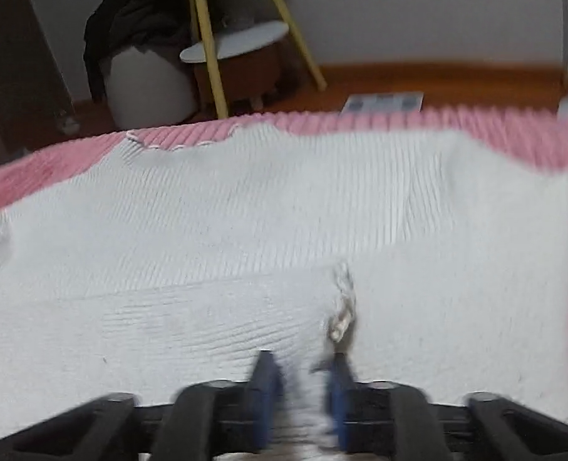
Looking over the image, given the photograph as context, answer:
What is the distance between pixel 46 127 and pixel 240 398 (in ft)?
8.527

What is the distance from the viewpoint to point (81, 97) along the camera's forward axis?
222.2 cm

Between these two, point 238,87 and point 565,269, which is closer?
point 565,269

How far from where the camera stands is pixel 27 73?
2204 millimetres

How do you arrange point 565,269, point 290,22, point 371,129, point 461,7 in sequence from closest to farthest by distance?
point 565,269 → point 371,129 → point 461,7 → point 290,22

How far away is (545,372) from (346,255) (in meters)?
0.100

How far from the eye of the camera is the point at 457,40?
1414 mm

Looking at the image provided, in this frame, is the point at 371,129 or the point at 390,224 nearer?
the point at 390,224

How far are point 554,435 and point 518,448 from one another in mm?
10

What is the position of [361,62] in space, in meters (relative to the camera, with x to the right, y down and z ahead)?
(0.277, -0.611, 1.603)

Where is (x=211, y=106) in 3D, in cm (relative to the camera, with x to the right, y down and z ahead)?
(-26.9, -46.4, 169.1)

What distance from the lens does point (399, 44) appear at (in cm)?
150.8

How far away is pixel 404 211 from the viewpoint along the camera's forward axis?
0.213 m

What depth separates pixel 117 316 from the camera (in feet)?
0.604

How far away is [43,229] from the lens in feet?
0.956

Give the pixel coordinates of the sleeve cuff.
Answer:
(342, 317)

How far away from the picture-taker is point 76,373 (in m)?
0.169

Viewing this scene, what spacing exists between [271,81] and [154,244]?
1.488 metres
